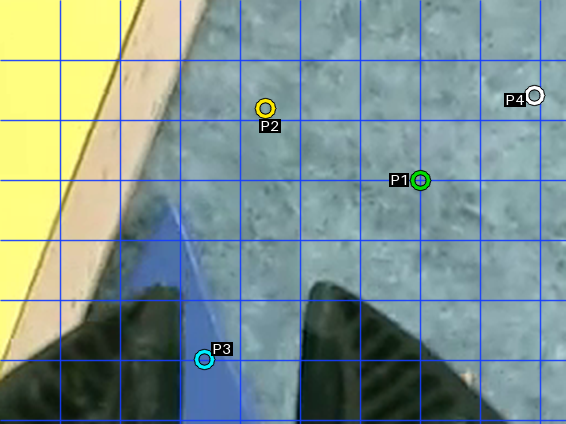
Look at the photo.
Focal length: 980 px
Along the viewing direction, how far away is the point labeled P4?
177 millimeters.
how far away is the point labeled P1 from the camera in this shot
Close to 176 millimeters.
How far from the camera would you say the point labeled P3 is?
Approximately 168 millimeters.
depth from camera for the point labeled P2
The point labeled P2 sits about 175 millimeters away.
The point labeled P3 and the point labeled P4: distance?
I get 74 millimeters.
